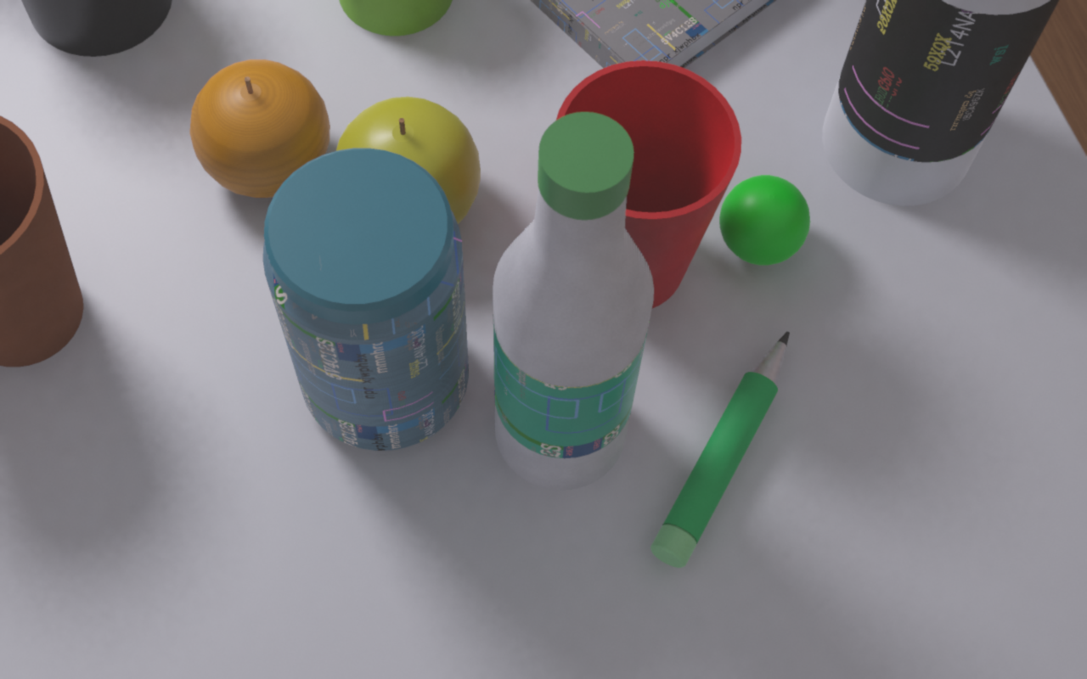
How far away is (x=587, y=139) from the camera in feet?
1.51

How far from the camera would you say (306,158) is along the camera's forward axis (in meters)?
0.68

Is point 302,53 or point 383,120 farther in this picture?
point 302,53

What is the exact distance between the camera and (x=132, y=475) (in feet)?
2.14

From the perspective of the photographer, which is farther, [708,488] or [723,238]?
[723,238]

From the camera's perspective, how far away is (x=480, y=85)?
748mm

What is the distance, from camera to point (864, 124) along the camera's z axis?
0.68 metres

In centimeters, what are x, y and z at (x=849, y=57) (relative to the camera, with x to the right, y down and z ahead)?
(14.3, -13.2, 68.1)

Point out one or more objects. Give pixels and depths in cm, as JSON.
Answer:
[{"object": "jar", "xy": [370, 295], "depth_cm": 53.6}, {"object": "bottle", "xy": [571, 311], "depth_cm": 51.2}]

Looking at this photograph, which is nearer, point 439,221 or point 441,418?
point 439,221

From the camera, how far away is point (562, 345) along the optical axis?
0.52 metres

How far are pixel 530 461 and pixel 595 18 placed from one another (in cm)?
24.7

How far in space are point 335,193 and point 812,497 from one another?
0.26 metres

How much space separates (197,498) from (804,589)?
0.889ft

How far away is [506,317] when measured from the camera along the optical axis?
53.2cm

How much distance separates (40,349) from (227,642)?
162 mm

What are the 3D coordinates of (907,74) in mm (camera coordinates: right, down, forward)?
(159, -116, 637)

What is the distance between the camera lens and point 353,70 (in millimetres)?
750
